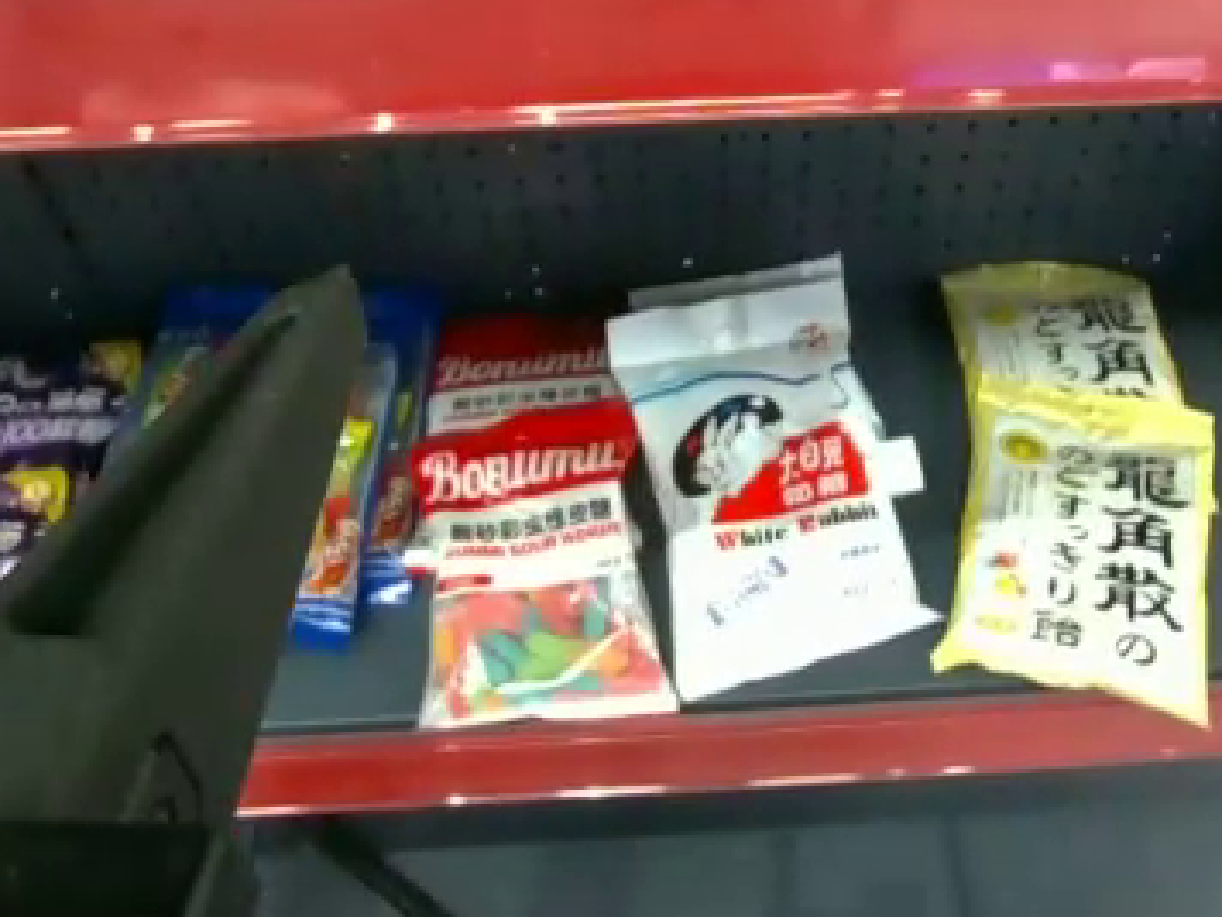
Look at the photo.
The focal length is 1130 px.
Would shifting the yellow packet @ column 1086, row 485 to the left, in the camera's view, reduce its clearance from the white packet @ column 760, row 485?
Answer:
yes
If the white packet @ column 760, row 485 were shoved straight toward the yellow packet @ column 1086, row 485, which way would it slide in the camera's view, right or left?
Answer:
right
